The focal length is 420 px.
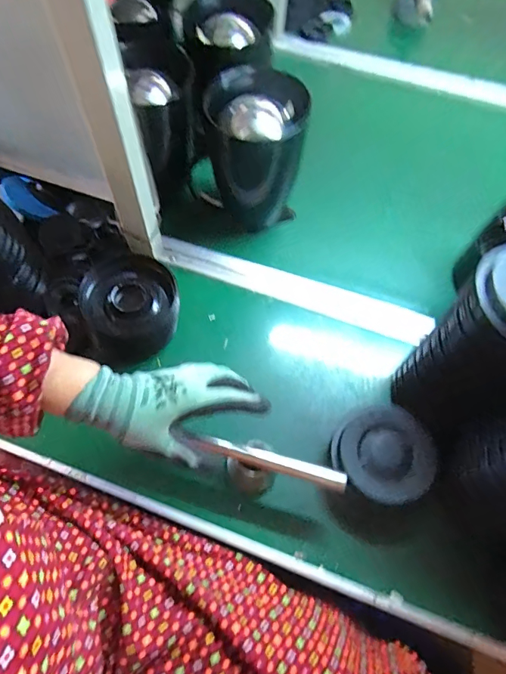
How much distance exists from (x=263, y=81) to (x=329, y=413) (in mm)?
441

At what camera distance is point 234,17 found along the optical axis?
63.0 centimetres

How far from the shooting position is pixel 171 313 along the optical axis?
52.4 centimetres

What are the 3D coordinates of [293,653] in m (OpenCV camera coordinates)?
(0.036, 0.281, 0.354)

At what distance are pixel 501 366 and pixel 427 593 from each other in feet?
0.833

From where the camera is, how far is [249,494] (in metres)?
0.495

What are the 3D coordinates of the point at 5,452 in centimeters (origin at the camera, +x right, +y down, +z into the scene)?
(-30.7, 14.4, 49.8)

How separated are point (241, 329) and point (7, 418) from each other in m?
0.330

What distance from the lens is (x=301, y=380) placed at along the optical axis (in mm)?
571

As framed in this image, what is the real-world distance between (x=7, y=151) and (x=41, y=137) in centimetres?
6.1

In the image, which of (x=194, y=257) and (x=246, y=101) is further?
(x=194, y=257)

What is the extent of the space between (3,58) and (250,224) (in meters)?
0.374

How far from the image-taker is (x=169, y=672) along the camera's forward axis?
0.335 m

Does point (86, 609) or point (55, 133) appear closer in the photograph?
point (86, 609)

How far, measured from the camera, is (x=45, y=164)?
2.207ft

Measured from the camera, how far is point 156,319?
533 millimetres

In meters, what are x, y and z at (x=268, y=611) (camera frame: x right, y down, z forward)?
(0.015, 0.261, 0.382)

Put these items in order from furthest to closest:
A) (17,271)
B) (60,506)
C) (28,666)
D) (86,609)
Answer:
1. (17,271)
2. (60,506)
3. (86,609)
4. (28,666)

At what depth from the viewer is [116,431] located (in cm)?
37.3

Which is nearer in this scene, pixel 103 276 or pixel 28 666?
pixel 28 666

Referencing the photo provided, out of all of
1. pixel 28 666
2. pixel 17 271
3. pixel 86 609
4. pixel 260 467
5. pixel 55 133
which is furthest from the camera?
pixel 55 133

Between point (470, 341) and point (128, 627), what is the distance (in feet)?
1.389

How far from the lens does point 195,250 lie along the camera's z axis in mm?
648
